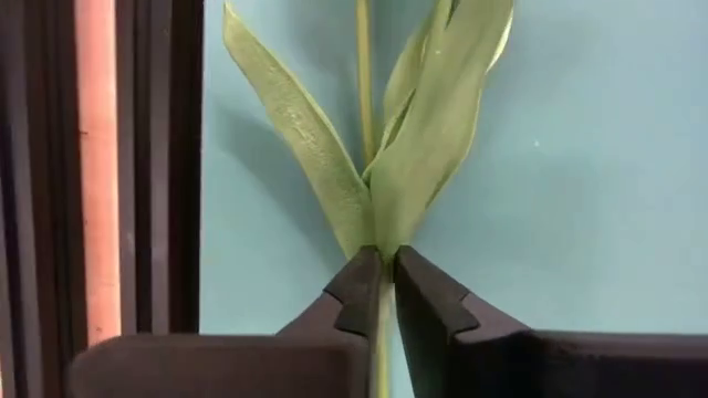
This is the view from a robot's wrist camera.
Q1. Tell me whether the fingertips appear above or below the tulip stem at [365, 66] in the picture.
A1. Below.

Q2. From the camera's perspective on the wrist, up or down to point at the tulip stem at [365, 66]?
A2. Up.

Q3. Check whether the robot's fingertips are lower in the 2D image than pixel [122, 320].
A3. No.

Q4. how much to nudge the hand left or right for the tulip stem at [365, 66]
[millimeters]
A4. 7 mm left.

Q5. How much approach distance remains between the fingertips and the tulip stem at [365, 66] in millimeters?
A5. 19 mm.

